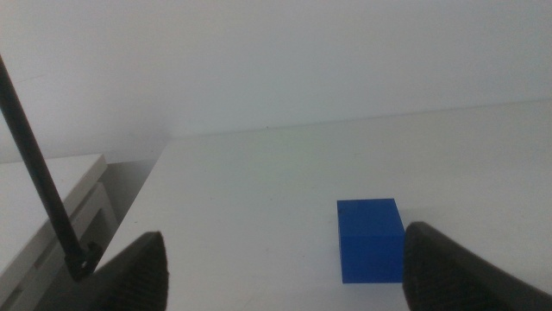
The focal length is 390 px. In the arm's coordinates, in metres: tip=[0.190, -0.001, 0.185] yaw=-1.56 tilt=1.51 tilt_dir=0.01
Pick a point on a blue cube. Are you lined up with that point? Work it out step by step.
Blue cube: pixel (371, 224)
Going straight down, the gripper lands: below the picture
Gap right in the picture ≈ 0.061 m
Gap up in the picture ≈ 0.165 m
Picture right, in the arm's axes = (cos(yaw), sin(yaw)) = (cos(-1.56), sin(-1.56)) = (0.011, -1.000)
Picture up, in the arm's axes = (-sin(yaw), cos(yaw)) = (1.000, 0.011)
Move = gap right × picture right + gap up × picture up = 0.061 × (0.011, -1.000) + 0.165 × (1.000, 0.011) = (0.166, -0.059) m
New position = tip + move = (0.190, -0.001) + (0.166, -0.059) = (0.356, -0.060) m
Distance to move = √(0.166² + (-0.059)²) = 0.176 m
Lined up (within 0.02 m)? 0.176 ≥ 0.02, so no
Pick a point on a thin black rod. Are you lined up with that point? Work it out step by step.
Thin black rod: pixel (10, 104)
Going straight down, the gripper lands: below the picture
Gap right in the picture ≈ -0.261 m
Gap up in the picture ≈ 0.273 m
Picture right, in the arm's axes = (cos(yaw), sin(yaw)) = (cos(-1.56), sin(-1.56)) = (0.011, -1.000)
Picture up, in the arm's axes = (-sin(yaw), cos(yaw)) = (1.000, 0.011)
Move = gap right × picture right + gap up × picture up = -0.261 × (0.011, -1.000) + 0.273 × (1.000, 0.011) = (0.270, 0.264) m
New position = tip + move = (0.190, -0.001) + (0.270, 0.264) = (0.460, 0.263) m
Distance to move = √(0.270² + 0.264²) = 0.378 m
Lined up (within 0.02 m)? 0.378 ≥ 0.02, so no
